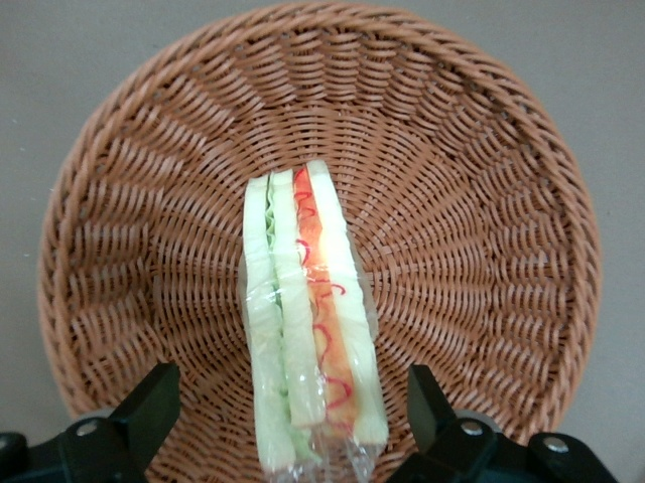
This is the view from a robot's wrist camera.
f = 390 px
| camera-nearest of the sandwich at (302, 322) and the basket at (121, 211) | the sandwich |
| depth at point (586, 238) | 0.210 metres |
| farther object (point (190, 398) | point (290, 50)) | point (190, 398) |
